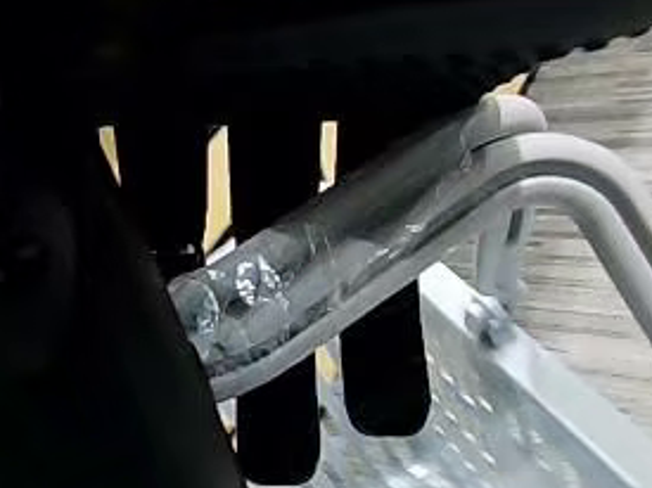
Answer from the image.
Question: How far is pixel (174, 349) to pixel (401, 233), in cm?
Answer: Around 4.7 centimetres, point to point.

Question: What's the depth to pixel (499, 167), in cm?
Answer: Depth: 10.8 centimetres.

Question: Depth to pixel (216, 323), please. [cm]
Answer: That's 9.8 centimetres.

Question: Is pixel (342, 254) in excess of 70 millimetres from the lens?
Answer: Yep

